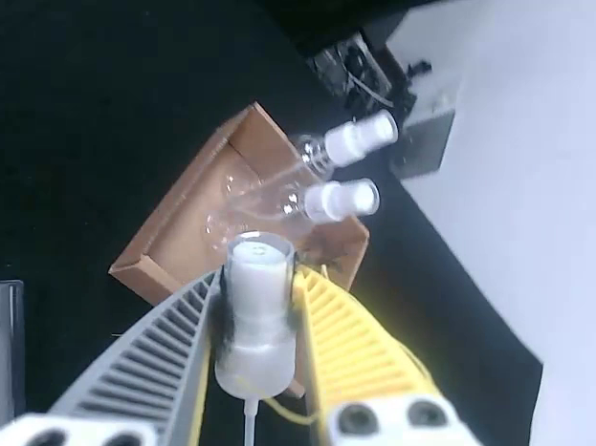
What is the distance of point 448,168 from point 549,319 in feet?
1.679

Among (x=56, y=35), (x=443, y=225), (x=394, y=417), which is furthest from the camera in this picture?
(x=443, y=225)

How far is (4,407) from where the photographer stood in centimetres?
22.5

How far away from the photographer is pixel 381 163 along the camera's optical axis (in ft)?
1.679

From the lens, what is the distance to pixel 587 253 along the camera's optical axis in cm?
80.0

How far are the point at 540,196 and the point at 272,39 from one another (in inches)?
29.40

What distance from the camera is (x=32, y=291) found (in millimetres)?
246

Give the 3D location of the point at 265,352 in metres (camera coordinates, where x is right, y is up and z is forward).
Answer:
(-0.009, -0.037, 0.123)

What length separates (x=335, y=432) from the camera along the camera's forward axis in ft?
0.246

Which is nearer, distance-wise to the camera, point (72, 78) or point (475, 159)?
point (72, 78)

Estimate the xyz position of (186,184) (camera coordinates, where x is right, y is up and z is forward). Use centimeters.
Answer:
(-7.7, 2.6, 29.7)

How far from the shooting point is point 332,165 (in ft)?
0.923

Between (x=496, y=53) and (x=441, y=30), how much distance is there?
30.2 cm

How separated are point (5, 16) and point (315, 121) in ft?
0.889

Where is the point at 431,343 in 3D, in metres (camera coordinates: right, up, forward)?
(0.154, -0.138, 0.508)

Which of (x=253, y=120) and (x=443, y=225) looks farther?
(x=443, y=225)

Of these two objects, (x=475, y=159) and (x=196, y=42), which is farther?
(x=475, y=159)

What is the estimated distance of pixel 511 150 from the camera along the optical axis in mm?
1062

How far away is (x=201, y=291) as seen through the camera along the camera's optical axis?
12.0cm

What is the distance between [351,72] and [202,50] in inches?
51.45

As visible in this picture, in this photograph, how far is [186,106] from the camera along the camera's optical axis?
34.1cm

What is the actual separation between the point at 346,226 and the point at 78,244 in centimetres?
21.5

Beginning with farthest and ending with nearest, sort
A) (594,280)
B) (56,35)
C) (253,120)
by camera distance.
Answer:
(594,280) → (253,120) → (56,35)
